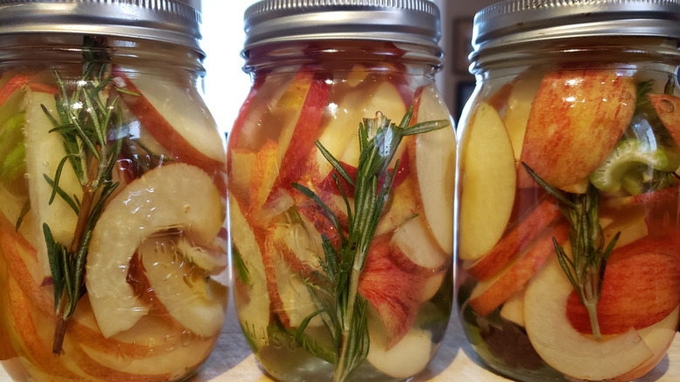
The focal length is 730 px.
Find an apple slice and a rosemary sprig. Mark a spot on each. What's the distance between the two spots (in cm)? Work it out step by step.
Apple slice: pixel (48, 166), depth ≈ 26.2 cm
Rosemary sprig: pixel (92, 175), depth ≈ 26.0 cm
Gap across the image ≈ 1.7 cm
Depth gap = 26.2 - 26.0 = 0.2 cm
Total distance = √(gap across the image² + depth gap²) = √(1.7² + 0.2²) = 1.7 cm
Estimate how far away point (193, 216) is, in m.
0.29
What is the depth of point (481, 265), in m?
0.30
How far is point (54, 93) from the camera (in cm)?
26.5
